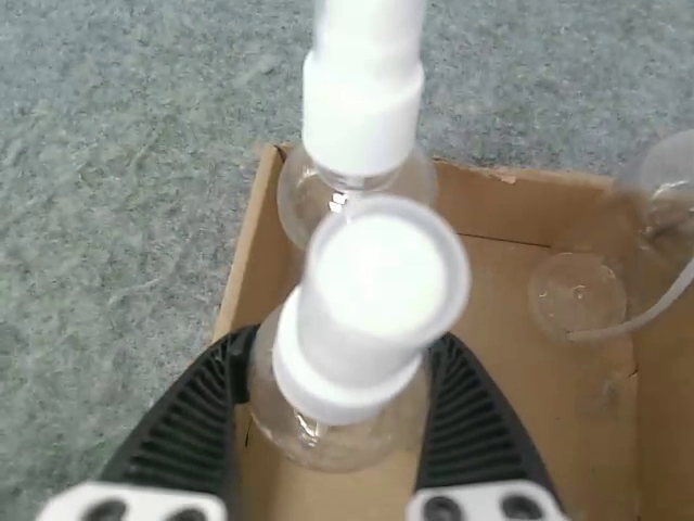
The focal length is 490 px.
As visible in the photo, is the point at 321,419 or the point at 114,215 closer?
the point at 321,419

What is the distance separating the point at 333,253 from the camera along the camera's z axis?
66 millimetres

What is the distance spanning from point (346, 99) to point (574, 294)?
15.4 centimetres

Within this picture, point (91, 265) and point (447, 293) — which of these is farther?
point (91, 265)

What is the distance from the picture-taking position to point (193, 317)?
204mm

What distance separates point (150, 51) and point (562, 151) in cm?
21.7

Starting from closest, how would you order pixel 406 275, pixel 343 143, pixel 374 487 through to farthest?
pixel 406 275, pixel 343 143, pixel 374 487

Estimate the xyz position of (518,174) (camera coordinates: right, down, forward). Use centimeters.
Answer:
(5.9, -3.2, 17.8)

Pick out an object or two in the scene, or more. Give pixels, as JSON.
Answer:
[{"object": "capped bottle", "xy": [369, 294]}]

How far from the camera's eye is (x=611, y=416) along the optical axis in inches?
7.36

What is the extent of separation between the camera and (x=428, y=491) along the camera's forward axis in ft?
0.273

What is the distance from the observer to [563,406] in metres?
0.189

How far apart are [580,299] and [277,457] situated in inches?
5.42

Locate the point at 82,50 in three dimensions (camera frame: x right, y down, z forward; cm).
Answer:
(-14.5, -11.2, 25.9)

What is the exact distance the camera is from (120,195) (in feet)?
0.738

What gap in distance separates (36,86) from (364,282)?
26.5 cm

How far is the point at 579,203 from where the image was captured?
0.184m

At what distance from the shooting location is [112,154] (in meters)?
0.233
